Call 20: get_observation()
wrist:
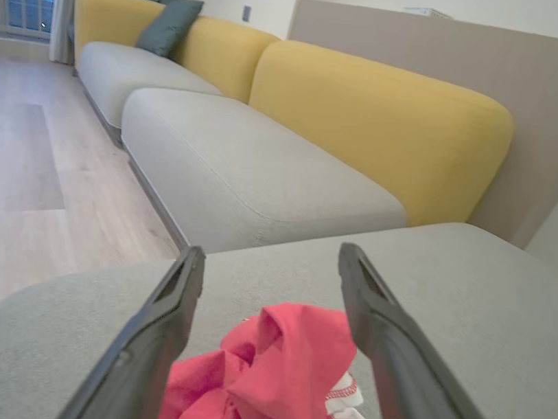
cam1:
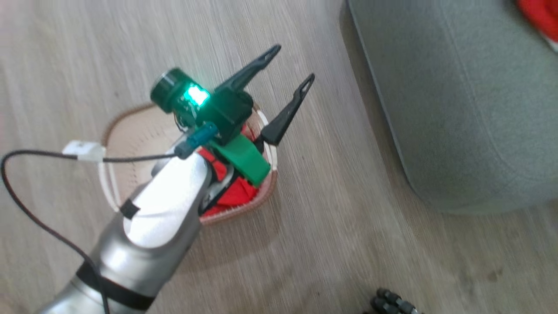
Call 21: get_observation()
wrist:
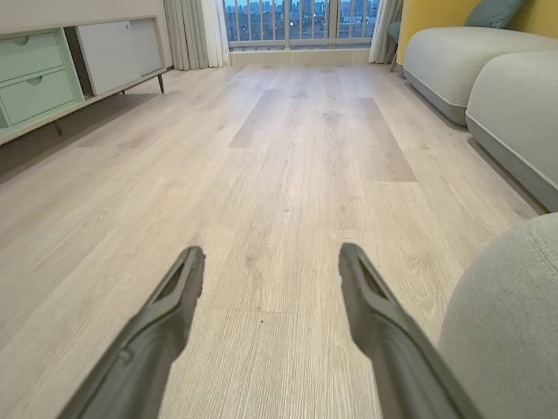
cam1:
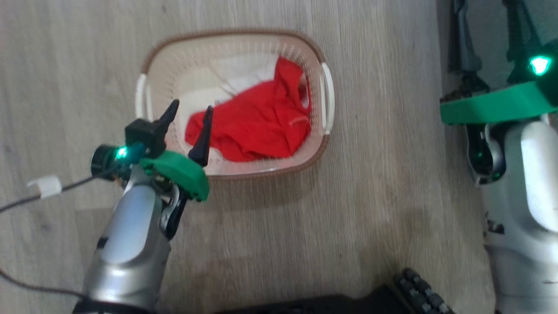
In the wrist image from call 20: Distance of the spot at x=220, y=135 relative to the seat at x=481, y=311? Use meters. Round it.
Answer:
about 0.81 metres
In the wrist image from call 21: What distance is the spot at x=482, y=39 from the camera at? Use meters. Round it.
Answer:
about 1.63 metres
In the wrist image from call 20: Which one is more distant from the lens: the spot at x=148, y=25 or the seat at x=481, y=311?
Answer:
the spot at x=148, y=25
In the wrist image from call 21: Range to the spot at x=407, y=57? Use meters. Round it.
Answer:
about 2.42 metres
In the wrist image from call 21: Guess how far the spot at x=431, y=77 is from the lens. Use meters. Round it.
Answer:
about 1.85 metres
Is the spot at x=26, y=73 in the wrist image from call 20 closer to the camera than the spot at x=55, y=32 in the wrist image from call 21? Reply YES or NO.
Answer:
NO
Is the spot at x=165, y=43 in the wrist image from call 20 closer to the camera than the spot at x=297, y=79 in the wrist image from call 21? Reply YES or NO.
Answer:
YES
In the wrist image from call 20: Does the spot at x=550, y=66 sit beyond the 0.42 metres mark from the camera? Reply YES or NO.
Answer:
YES
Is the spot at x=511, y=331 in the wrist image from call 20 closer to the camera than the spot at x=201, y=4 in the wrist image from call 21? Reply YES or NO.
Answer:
YES
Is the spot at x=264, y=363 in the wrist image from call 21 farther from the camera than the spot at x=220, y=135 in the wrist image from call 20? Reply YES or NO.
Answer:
NO
